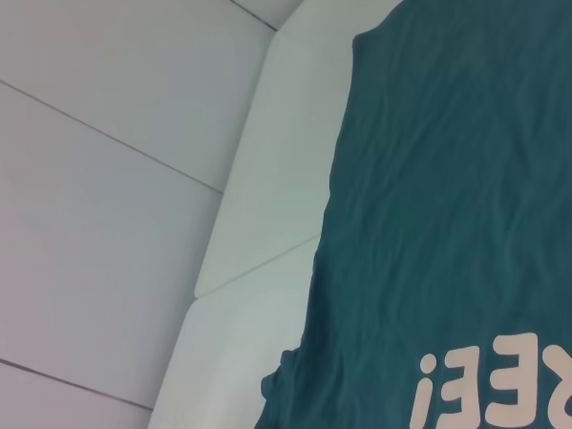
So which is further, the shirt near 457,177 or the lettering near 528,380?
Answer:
The shirt
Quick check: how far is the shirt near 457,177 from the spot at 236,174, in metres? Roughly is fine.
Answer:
0.59 m
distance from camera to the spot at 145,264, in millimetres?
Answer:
945 mm
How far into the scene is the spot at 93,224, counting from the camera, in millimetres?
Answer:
918 mm
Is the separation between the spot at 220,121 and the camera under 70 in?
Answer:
Yes
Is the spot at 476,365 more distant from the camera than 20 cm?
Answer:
Yes
